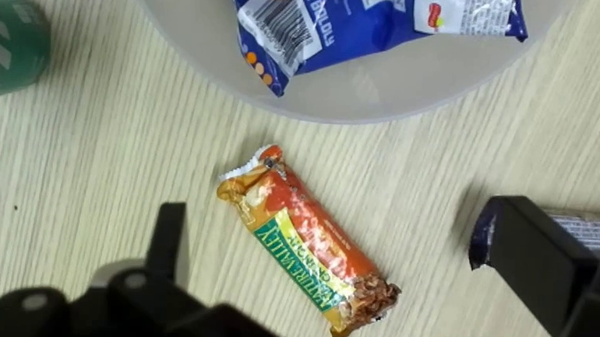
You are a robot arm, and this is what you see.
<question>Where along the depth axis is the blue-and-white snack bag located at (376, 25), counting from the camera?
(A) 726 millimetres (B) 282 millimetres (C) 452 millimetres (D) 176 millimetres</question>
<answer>B</answer>
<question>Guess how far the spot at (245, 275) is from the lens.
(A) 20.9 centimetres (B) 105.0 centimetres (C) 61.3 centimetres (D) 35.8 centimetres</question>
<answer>D</answer>
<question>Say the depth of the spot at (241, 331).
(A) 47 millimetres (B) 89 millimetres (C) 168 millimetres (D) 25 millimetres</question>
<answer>B</answer>
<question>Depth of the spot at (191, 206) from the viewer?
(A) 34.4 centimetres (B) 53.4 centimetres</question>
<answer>A</answer>
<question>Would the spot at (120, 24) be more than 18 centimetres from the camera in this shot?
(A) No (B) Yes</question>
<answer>B</answer>
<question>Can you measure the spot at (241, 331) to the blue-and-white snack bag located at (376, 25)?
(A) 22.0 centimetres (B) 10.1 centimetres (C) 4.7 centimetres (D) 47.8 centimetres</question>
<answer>A</answer>
